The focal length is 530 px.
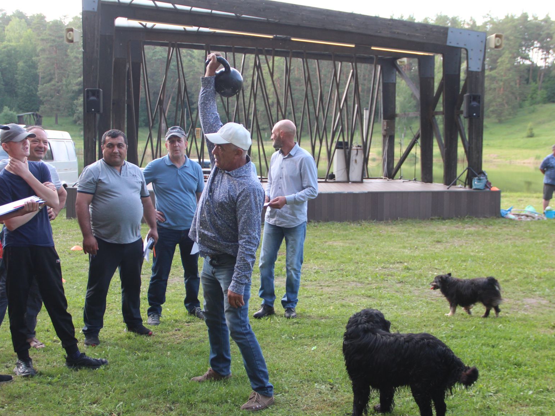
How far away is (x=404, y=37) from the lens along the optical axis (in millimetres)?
12565

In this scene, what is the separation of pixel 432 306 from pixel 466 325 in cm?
76

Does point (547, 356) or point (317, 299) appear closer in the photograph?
point (547, 356)

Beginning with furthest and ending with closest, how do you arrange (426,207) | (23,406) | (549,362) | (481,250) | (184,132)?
(426,207) → (481,250) → (184,132) → (549,362) → (23,406)

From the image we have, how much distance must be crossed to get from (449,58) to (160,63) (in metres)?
34.4

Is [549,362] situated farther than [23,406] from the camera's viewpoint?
Yes

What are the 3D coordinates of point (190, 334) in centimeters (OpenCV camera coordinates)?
(-79, 115, 481)

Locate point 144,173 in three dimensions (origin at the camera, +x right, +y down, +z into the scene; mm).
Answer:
(-1309, -336, 5208)

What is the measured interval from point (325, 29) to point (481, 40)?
4.33 m

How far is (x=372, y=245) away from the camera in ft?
30.7

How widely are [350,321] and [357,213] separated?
907 cm

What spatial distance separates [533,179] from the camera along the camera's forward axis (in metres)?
32.0

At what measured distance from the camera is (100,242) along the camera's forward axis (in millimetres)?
4403

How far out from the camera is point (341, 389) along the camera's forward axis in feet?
12.0

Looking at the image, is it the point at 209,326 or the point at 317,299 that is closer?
the point at 209,326

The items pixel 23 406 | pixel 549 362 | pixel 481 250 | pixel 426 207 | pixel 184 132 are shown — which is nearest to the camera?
pixel 23 406

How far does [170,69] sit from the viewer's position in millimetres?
40796

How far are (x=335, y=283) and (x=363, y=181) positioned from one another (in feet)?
26.5

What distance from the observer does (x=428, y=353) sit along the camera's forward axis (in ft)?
9.70

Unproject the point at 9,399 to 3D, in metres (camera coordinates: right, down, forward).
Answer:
(-1.75, 1.25, 3.44)

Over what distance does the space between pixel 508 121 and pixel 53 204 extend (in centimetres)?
7428

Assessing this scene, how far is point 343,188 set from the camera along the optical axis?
1309cm

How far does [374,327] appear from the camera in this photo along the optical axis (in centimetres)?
320
